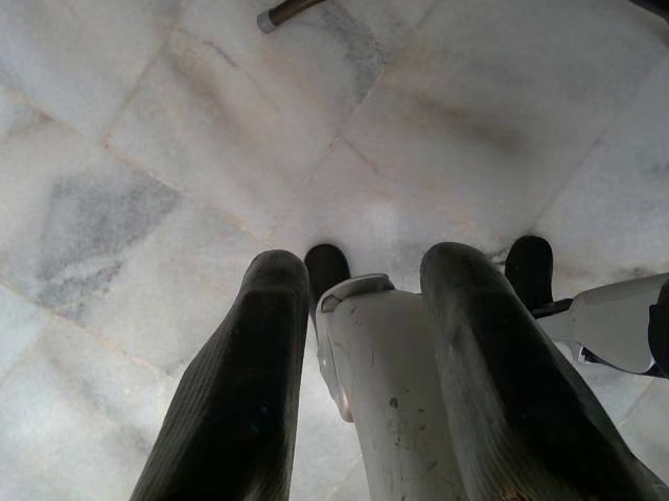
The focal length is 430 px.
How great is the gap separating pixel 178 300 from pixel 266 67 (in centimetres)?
36.7

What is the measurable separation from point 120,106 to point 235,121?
6.54 inches

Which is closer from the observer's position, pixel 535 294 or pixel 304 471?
pixel 535 294

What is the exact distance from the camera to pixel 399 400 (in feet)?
0.506

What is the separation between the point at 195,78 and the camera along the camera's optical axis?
61.6 centimetres

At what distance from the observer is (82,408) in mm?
640

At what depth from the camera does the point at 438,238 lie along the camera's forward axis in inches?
25.52

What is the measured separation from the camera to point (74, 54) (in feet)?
1.993

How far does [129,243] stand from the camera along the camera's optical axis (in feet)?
2.055

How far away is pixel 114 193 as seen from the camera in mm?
620

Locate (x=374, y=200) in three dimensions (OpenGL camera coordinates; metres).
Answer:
(0.055, 0.072, -0.639)

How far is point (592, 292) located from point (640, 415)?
40.7cm

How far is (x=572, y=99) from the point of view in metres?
0.648

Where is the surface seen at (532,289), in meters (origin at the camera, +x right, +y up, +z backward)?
(0.277, -0.058, -0.607)

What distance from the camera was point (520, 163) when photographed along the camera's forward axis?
25.51 inches

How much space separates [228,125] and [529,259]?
0.484m

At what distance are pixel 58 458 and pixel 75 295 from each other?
0.253 meters

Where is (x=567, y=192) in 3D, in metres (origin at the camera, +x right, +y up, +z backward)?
(0.353, 0.088, -0.655)

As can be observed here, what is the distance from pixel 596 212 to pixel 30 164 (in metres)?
0.849
